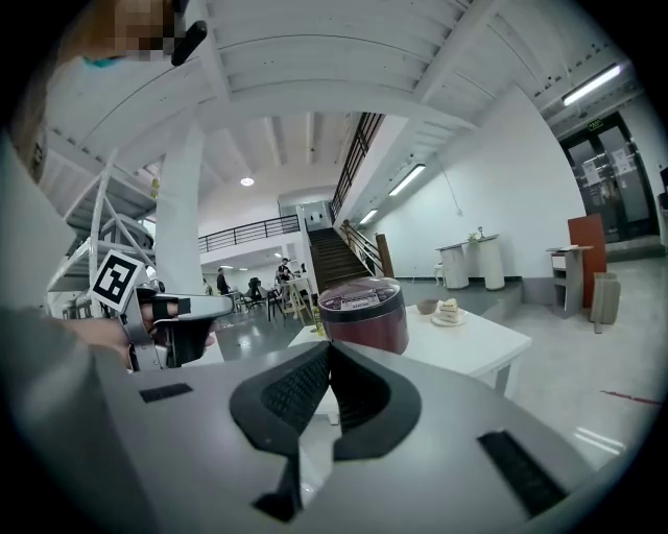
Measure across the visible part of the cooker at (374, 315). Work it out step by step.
Real size ≈ 20.9 cm
Opposite edges: (320, 315), (405, 315)
Apparent size = 405 − 320 = 85 px
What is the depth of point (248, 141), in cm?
472.5
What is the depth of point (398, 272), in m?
4.94
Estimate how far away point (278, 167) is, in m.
6.77
